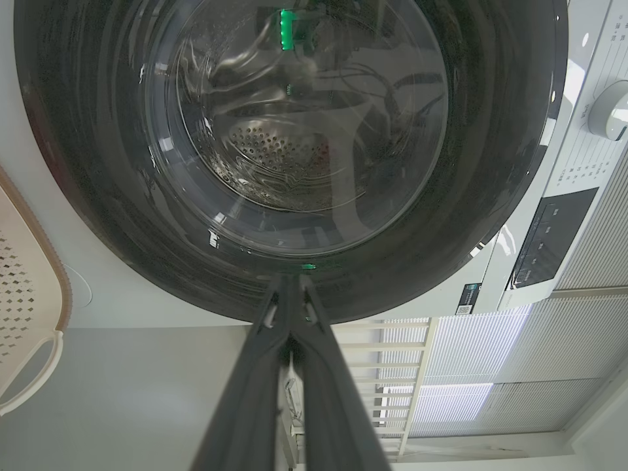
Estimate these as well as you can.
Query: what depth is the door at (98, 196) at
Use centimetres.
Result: From where the picture was taken, the door at (98, 196) is about 35.9 centimetres away.
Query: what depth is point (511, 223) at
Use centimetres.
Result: From where the picture was taken, point (511, 223) is about 42.4 centimetres away.
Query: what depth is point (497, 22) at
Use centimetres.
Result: From where the picture was taken, point (497, 22) is about 27.8 centimetres away.
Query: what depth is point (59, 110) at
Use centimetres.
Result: From where the picture was taken, point (59, 110) is about 30.8 centimetres away.
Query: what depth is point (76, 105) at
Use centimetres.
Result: From where the picture was taken, point (76, 105) is about 30.7 centimetres away.
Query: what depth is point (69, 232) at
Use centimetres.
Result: From where the picture was taken, point (69, 232) is about 42.8 centimetres away.
